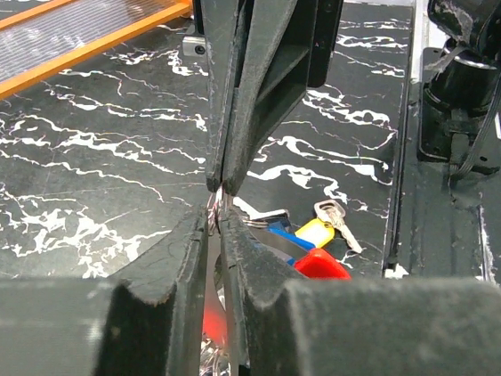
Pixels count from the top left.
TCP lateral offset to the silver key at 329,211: right by 9.6 cm
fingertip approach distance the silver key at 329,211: 9.7 cm
